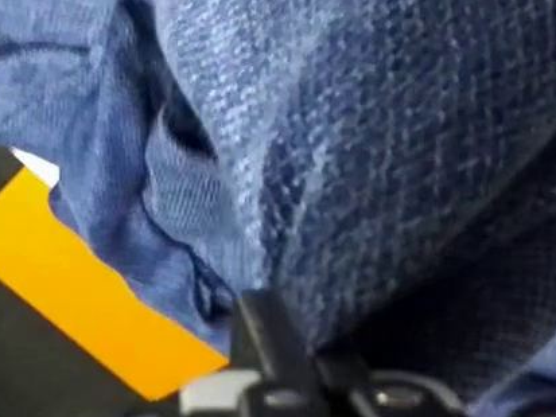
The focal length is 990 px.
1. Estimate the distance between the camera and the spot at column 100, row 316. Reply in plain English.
Approximately 187.5 centimeters.
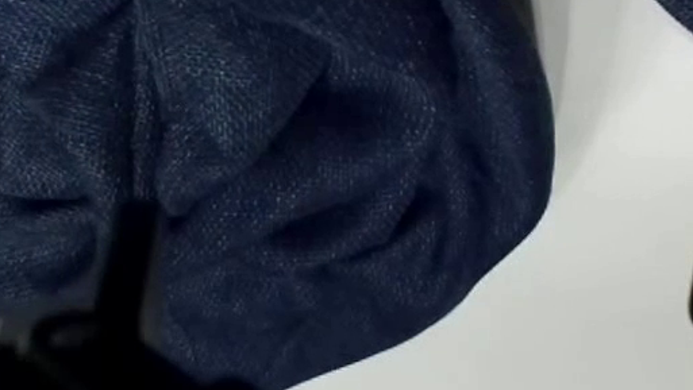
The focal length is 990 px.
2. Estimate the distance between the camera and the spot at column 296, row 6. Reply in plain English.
Approximately 37.3 centimeters.
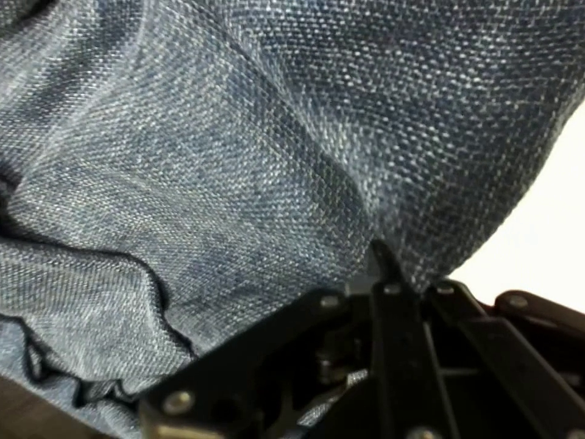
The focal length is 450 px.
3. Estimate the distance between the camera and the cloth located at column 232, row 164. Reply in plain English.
Approximately 26.5 centimeters.
